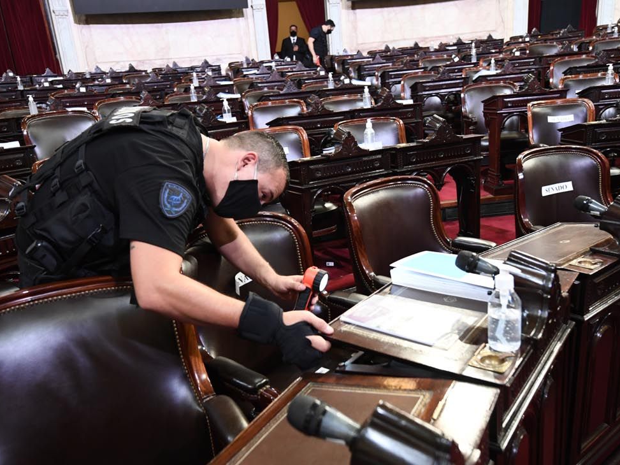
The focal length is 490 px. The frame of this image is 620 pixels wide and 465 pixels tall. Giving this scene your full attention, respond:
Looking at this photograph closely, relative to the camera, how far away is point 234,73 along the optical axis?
25.7 ft

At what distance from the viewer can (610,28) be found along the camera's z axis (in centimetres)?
1029

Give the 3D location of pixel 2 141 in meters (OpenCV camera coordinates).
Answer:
(-2.63, -0.78, 4.07)

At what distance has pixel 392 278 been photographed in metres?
1.20

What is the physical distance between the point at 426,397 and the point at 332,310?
80 cm

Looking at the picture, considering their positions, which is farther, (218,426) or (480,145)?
(480,145)

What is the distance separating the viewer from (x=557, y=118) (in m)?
3.33

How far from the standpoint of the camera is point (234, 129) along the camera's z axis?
147 inches

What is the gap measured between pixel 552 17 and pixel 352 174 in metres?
12.6

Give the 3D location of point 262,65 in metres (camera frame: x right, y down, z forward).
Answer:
(-0.77, -2.67, 7.82)

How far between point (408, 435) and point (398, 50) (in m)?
10.6

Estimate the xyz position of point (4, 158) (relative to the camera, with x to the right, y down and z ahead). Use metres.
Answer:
(-1.81, -0.44, 2.83)

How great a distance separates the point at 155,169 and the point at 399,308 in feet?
1.95

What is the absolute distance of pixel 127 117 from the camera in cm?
111

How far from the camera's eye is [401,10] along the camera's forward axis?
1178 cm

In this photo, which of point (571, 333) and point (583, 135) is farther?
point (583, 135)

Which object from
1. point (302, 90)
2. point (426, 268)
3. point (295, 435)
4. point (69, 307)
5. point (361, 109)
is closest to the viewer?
point (295, 435)

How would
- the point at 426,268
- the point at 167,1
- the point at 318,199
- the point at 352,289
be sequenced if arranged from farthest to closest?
the point at 167,1 → the point at 318,199 → the point at 352,289 → the point at 426,268

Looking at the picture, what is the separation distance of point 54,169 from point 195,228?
394 millimetres

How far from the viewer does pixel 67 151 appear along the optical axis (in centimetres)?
116

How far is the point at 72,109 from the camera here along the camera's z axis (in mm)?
3654

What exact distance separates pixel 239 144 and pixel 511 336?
74 centimetres

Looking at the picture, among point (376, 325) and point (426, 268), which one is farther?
point (426, 268)
